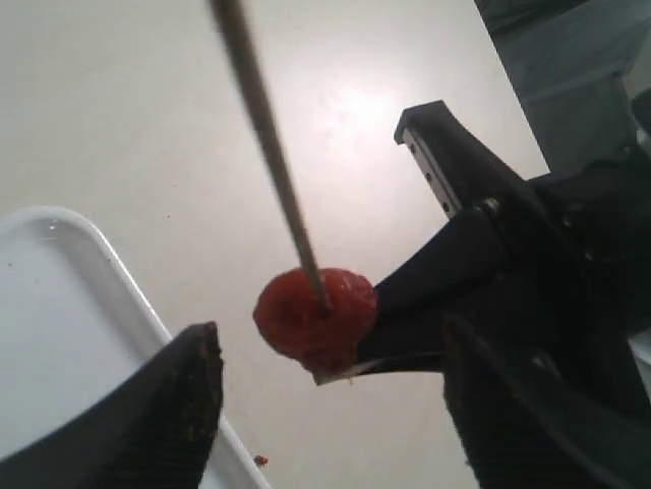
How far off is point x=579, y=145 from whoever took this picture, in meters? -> 1.728 meters
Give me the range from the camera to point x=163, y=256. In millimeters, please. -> 306 millimeters
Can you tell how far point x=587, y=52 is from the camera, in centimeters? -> 188.6 centimeters
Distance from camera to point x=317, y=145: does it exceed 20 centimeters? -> Yes
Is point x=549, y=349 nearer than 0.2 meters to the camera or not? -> Yes
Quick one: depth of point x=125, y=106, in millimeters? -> 312 millimeters
